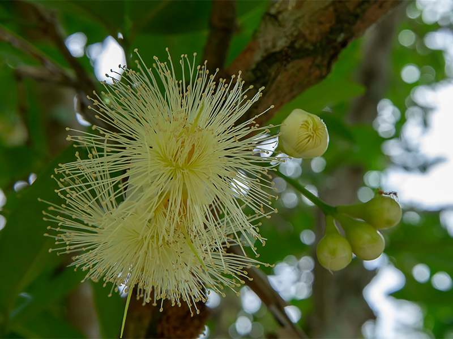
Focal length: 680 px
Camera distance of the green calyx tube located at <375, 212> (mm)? It's roughly 248 mm from the lens.
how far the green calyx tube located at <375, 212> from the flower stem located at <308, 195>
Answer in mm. Roughly 25 mm in a straight line.
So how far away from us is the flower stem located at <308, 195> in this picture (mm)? The flower stem located at <308, 195> sits about 253 mm away.
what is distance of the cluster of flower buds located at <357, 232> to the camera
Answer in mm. I'd estimate 249 mm.
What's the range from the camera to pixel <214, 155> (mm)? I'd say 243 mm.
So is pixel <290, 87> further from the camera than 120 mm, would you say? Yes
